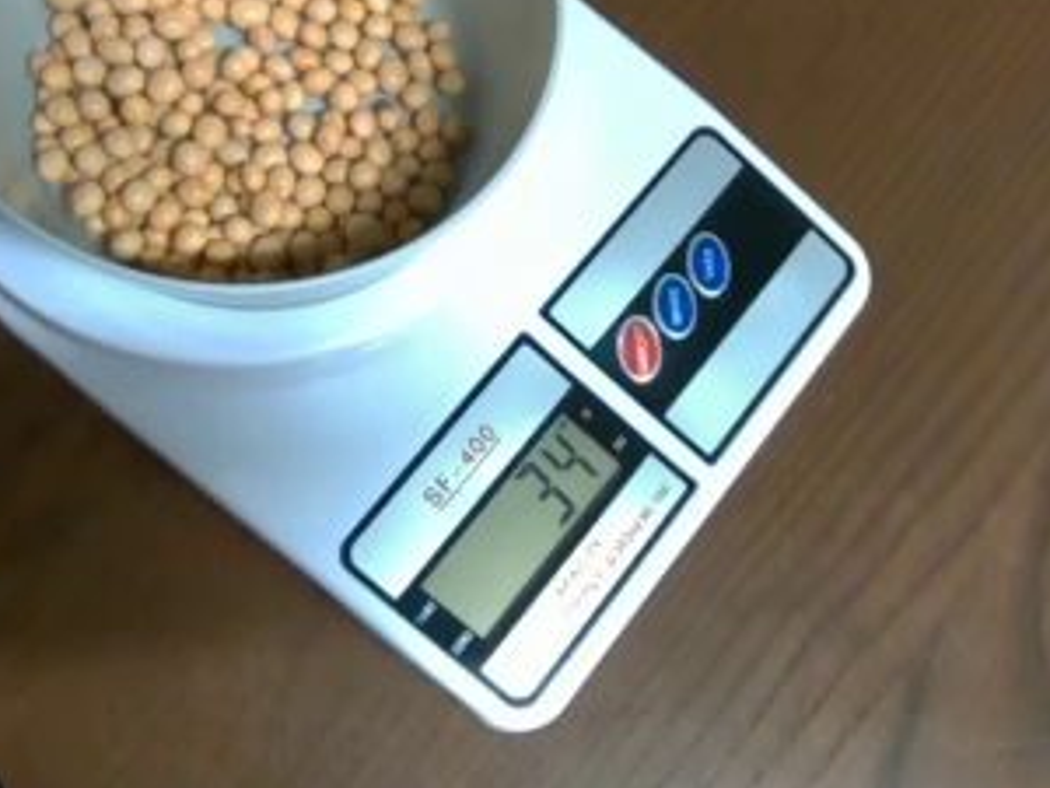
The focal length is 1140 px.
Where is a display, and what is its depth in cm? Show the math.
Pixel: (561, 474)
Endpoints: (451, 614), (591, 439)
Span in pixels = sqrt((591 - 451)^2 + (614 - 439)^2) = 224 px
Real span: about 5.2 cm
Depth = focal length * real span / span in pixels = 1140 * 5.2 / 224 = 26.5 cm
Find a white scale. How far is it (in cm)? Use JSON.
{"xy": [474, 432], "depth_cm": 26.1}
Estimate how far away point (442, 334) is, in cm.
26.4
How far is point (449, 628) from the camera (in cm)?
25.3
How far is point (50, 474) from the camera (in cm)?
26.3
